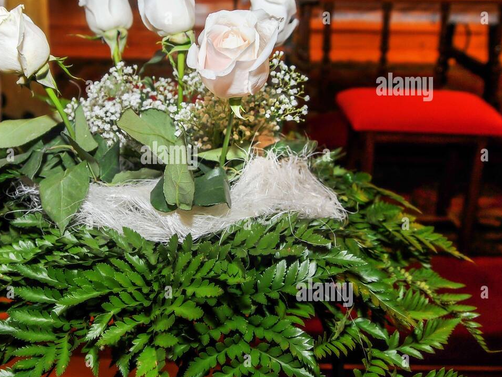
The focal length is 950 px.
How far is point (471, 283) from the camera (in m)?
1.34
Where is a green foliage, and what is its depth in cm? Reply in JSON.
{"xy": [183, 286], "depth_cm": 87.3}
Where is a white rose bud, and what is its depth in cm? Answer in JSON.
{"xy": [234, 52], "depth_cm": 84.0}
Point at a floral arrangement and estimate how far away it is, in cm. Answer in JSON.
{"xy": [175, 219], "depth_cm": 94.0}
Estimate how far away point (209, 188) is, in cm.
92.6
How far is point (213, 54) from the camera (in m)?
0.85
